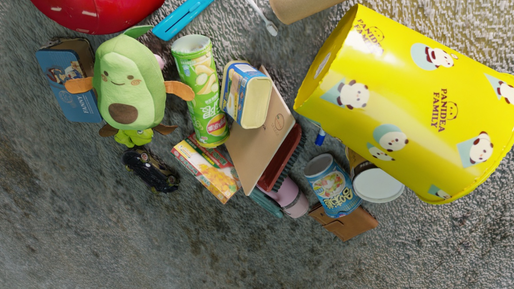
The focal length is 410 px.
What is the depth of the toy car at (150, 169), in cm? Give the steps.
Opposite edges: (126, 150), (174, 191)
True span ≈ 14.9 cm
Span in the image = √((174 - 126)² + (191 - 150)²) = 63 px
Distance from the camera = focal length · true span / span in the image = 410 · 14.9 / 63 = 97.0 cm
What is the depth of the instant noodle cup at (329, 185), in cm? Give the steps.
Opposite edges: (316, 156), (348, 214)
True span ≈ 14.0 cm
Span in the image = √((348 - 316)² + (214 - 156)²) = 66 px
Distance from the camera = focal length · true span / span in the image = 410 · 14.0 / 66 = 87.0 cm
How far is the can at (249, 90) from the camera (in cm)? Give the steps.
Opposite edges: (244, 60), (244, 128)
True span ≈ 12.1 cm
Span in the image = 128 - 60 = 68 px
Distance from the camera = focal length · true span / span in the image = 410 · 12.1 / 68 = 73.0 cm
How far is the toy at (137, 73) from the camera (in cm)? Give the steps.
Opposite edges: (108, 40), (168, 134)
True span ≈ 19.7 cm
Span in the image = √((168 - 108)² + (134 - 40)²) = 112 px
Distance from the camera = focal length · true span / span in the image = 410 · 19.7 / 112 = 72.1 cm
